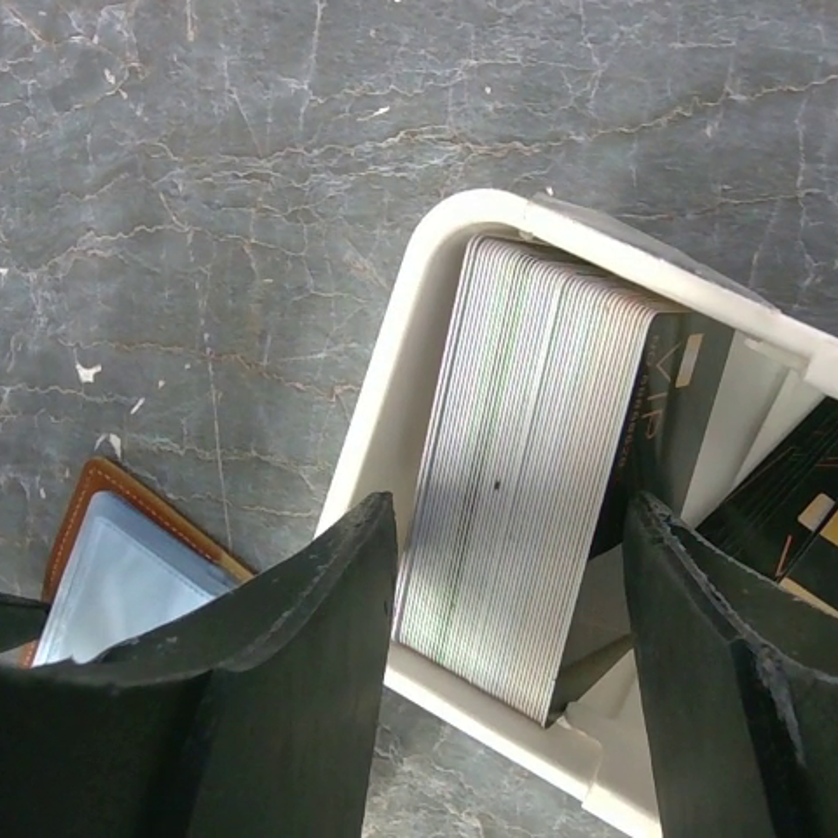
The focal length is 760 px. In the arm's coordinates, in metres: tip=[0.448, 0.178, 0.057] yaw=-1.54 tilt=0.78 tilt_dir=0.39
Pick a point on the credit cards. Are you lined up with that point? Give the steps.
Credit cards: at (531, 472)
Where the gripper would land if it went straight down: (508, 506)
Gap right in the picture ~ 0.008 m
Gap up in the picture ~ 0.010 m
Picture right, in the arm's axes = (cos(yaw), sin(yaw)) = (cos(-1.54), sin(-1.54)) = (0.031, -1.000)
Picture up, in the arm's axes = (-sin(yaw), cos(yaw)) = (1.000, 0.031)
Move = gap right * picture right + gap up * picture up = 0.008 * (0.031, -1.000) + 0.010 * (1.000, 0.031) = (0.010, -0.008) m
New position = tip + move = (0.448, 0.178) + (0.010, -0.008) = (0.458, 0.170) m
Distance to move = sqrt(0.010**2 + (-0.008)**2) = 0.013 m
Lined up (within 0.02 m)? 0.013 < 0.02, so yes
